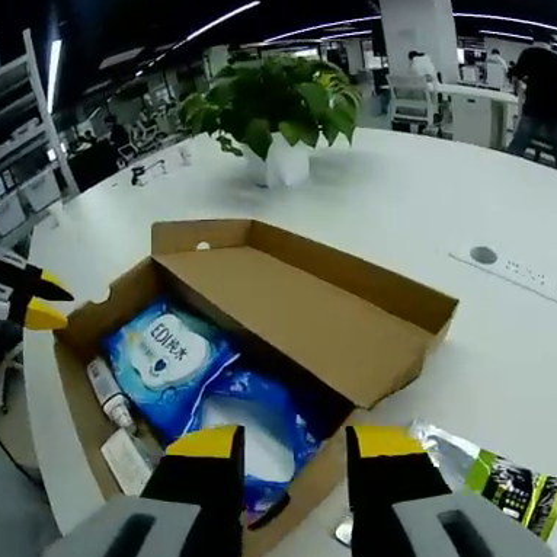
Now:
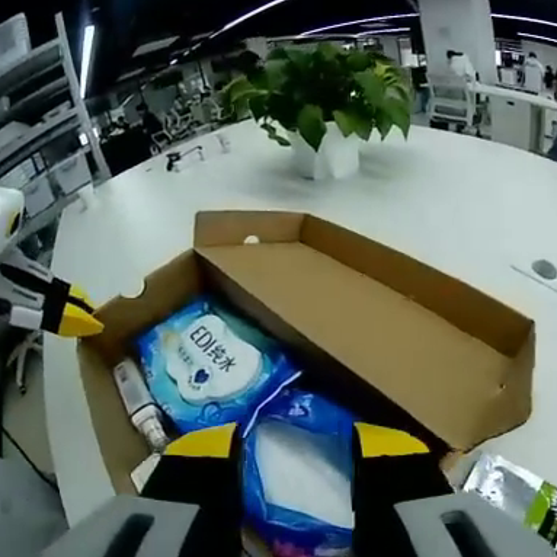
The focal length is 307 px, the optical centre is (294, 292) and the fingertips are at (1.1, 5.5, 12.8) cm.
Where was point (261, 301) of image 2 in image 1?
[208, 300]
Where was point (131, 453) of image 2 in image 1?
[103, 433]
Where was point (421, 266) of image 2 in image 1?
[353, 260]
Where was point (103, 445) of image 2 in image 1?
[81, 432]
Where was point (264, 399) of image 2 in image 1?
[209, 378]
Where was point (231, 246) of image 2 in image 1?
[185, 252]
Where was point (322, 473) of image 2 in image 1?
[257, 437]
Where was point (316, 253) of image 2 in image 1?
[261, 255]
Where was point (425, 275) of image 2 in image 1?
[358, 268]
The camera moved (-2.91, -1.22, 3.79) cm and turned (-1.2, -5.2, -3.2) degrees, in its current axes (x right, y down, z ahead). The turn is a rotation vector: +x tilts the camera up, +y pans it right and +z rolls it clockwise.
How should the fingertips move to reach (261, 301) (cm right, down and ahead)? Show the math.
In image 1: (208, 300)
Lens distortion: too large to triangulate
Depth ~ 22.1 cm
Right of the camera = (x - centre x) * depth / focal length = (261 - 294) * 22.1 / 307 = -2.4 cm
Down from the camera = (y - centre y) * depth / focal length = (301 - 292) * 22.1 / 307 = 0.6 cm
Offset = (right, down, depth) - fingertips = (-2.4, 0.6, 22.1) - (1.1, 5.5, 12.8) = (-3.5, -4.9, 9.3) cm
Between the fingers? no
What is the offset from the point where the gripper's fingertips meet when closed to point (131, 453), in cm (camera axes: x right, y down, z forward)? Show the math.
In image 1: (103, 433)
Lens distortion: large, but it has little effect on this depth
With the camera's turn undone = (103, 433) rotated by (1.2, 5.2, 3.2) degrees = (134, 409)
Shift in y = 409 - 453 = -44 px
Pixels from centre = 409 - 292 = 117 px
Depth = (focal length * move down - pixels from centre * move ahead) / shift = (307 * (-1.22) - 117 * 3.79) / (-44) = (-374.54 - 443.43) / (-44) = -817.97 / (-44) = 18.6 cm
Right of the camera ~ -12.4 cm
Down from the camera ~ 12.2 cm
Offset = (right, down, depth) - fingertips = (-12.4, 12.2, 18.6) - (1.1, 5.5, 12.8) = (-13.5, 6.7, 5.8) cm
Between the fingers? no
